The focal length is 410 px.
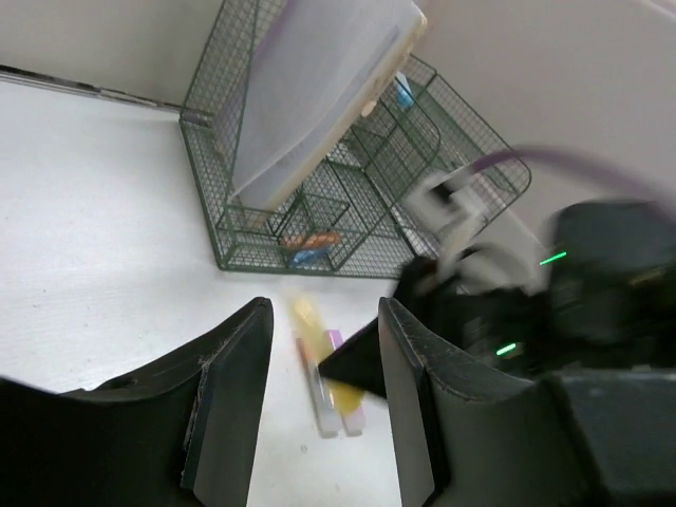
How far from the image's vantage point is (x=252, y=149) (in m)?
0.549

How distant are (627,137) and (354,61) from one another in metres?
0.497

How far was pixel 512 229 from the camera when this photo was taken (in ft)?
2.571

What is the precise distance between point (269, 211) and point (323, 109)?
0.148 m

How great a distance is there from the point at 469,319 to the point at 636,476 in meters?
0.245

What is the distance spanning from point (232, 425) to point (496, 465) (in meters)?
0.065

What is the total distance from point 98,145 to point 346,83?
0.321 meters

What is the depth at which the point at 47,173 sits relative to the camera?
0.439 meters

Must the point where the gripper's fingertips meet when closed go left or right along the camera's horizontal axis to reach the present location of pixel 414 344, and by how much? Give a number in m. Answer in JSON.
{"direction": "right", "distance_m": 0.023}

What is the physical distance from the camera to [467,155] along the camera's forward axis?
32.35 inches

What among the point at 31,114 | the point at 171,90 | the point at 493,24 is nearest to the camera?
the point at 31,114

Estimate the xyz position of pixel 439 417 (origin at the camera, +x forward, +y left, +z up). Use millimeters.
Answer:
(62, -15, -24)

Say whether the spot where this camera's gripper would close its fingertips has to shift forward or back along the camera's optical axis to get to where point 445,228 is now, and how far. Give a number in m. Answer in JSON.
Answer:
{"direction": "forward", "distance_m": 0.124}

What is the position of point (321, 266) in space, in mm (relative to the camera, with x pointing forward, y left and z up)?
(592, 28, -10)

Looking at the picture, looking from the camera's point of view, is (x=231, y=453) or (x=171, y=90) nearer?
(x=231, y=453)

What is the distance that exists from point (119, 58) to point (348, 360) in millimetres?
559

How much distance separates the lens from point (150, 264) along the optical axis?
1.426ft

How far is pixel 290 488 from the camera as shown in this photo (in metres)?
0.360

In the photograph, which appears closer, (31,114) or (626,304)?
(626,304)

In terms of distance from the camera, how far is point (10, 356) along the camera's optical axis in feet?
1.016

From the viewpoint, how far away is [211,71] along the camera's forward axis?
61.8cm

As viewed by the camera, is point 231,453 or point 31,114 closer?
point 231,453

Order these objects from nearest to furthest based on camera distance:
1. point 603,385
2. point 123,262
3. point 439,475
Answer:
1. point 603,385
2. point 439,475
3. point 123,262

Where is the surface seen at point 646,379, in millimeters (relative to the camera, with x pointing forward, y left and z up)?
(34, -25, -10)

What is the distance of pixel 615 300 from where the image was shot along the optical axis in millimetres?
201

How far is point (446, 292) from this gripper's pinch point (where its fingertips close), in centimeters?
14.8

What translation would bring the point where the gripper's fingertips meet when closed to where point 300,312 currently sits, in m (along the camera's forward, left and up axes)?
(0.356, 0.043, -0.048)
